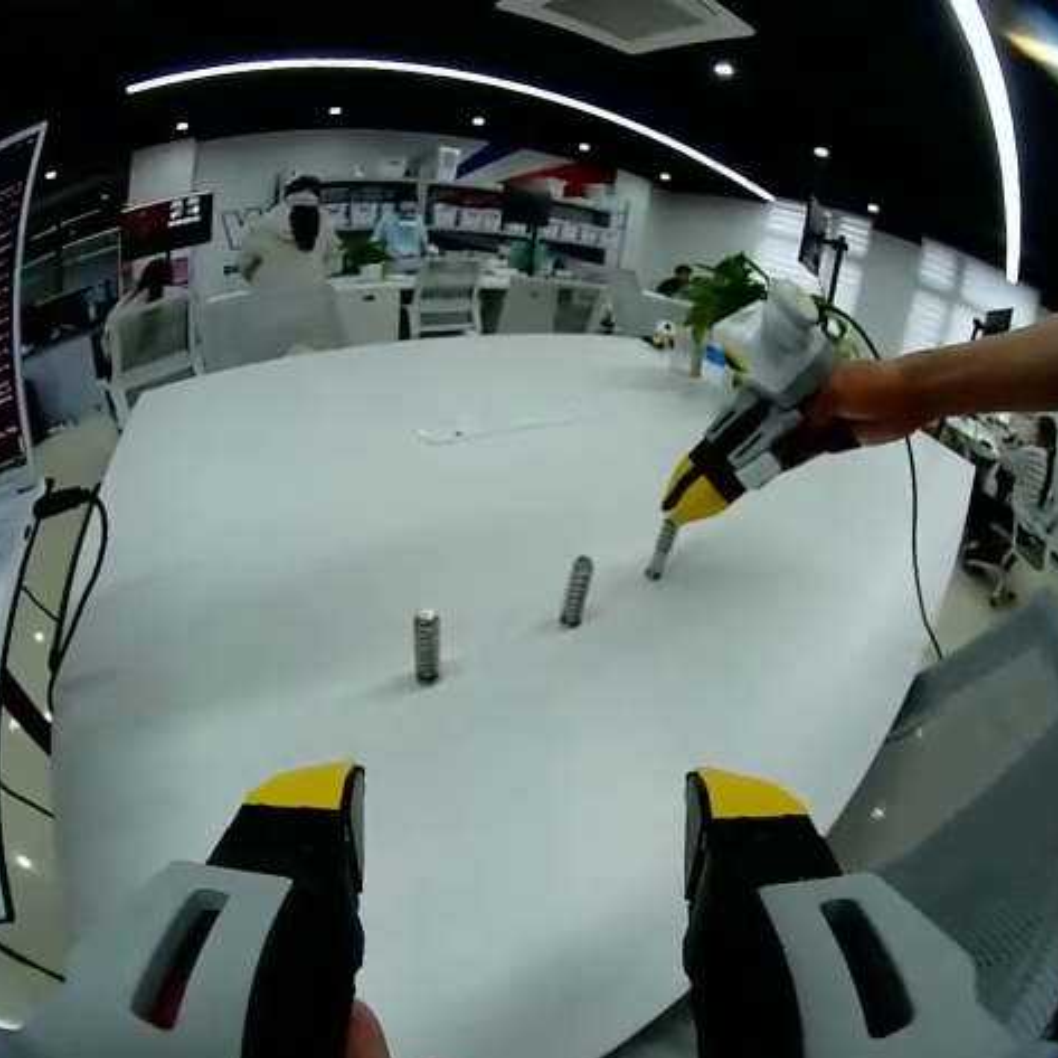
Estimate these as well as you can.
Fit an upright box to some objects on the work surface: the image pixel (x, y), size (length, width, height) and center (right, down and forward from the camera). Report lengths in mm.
- metal spring: [426, 622]; [13, 9, 57]; [-62, 75, 276] mm

